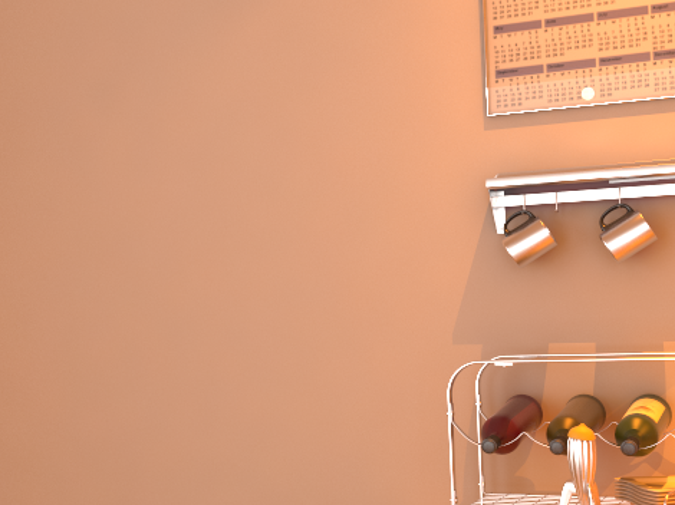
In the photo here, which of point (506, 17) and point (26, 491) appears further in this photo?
point (26, 491)

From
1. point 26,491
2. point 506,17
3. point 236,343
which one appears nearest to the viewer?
point 506,17

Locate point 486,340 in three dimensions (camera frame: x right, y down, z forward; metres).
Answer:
(0.29, 0.17, 2.54)

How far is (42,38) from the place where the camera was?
2921 mm

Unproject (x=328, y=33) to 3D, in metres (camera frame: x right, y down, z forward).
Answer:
(-0.02, -0.45, 2.67)

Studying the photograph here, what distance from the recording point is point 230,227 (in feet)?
8.99

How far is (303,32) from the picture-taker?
2.69 m

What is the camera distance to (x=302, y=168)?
268 cm

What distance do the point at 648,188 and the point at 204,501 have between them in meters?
1.13

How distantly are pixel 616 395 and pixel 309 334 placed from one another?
628mm

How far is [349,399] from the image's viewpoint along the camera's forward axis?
104 inches

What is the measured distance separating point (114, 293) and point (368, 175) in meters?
0.65

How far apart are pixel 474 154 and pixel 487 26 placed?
25 centimetres

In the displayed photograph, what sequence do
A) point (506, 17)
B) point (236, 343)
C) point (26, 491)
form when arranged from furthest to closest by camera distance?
point (26, 491)
point (236, 343)
point (506, 17)

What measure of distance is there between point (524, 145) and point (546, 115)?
0.23 ft

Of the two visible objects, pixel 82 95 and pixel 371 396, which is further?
pixel 82 95

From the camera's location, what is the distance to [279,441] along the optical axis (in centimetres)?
269

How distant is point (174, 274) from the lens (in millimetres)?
2786

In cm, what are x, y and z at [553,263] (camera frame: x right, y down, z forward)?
(41, 2, 250)

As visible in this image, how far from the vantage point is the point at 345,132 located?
2.65 meters

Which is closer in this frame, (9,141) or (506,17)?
(506,17)

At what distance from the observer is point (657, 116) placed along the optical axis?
8.00 ft

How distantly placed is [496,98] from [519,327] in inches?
17.7
